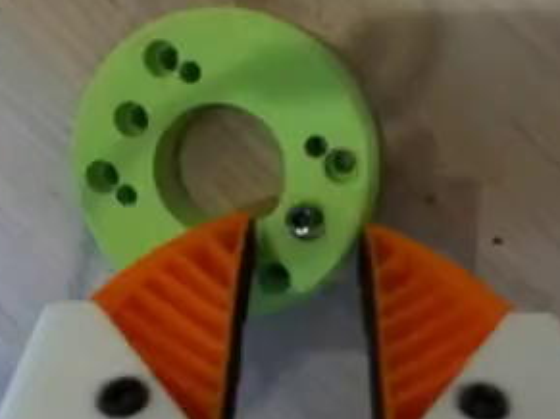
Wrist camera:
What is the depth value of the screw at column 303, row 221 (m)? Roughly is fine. 0.21
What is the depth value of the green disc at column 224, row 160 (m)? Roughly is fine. 0.21
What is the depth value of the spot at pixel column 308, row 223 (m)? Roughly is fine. 0.21
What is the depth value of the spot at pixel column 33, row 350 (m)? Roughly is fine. 0.16
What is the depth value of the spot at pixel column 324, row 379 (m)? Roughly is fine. 0.23
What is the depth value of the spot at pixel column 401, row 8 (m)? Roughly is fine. 0.20
